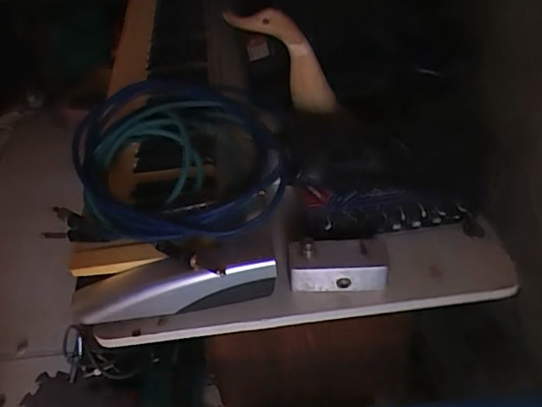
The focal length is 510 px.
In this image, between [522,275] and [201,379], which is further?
[201,379]

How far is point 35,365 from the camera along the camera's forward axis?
112.8cm

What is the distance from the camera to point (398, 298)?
1.535 ft

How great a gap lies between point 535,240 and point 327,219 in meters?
0.28

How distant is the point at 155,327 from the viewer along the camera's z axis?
0.46m

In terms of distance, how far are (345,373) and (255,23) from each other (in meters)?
0.47

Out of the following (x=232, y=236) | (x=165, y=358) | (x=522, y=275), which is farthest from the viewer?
(x=165, y=358)

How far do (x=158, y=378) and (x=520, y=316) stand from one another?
0.68 meters

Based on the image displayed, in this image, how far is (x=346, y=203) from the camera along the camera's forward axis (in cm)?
50.4

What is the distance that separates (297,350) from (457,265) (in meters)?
0.25

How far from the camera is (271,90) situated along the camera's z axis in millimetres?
582

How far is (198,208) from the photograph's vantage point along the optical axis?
458 mm

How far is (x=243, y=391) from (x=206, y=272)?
33.7 centimetres

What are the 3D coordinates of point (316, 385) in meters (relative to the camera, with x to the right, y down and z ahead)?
(0.062, 0.250, 0.702)

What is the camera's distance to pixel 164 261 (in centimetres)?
44.3

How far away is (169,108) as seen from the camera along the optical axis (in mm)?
513

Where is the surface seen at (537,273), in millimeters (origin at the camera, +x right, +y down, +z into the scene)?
(322, 85, 639)

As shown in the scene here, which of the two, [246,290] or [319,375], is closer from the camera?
[246,290]

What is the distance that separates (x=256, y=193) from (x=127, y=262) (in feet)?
0.44

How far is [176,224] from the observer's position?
0.45 metres

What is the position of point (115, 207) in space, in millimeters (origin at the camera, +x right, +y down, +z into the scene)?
(-146, 4, 469)

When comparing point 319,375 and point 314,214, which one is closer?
point 314,214

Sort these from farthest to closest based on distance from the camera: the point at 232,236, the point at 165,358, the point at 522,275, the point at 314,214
the point at 165,358
the point at 522,275
the point at 314,214
the point at 232,236
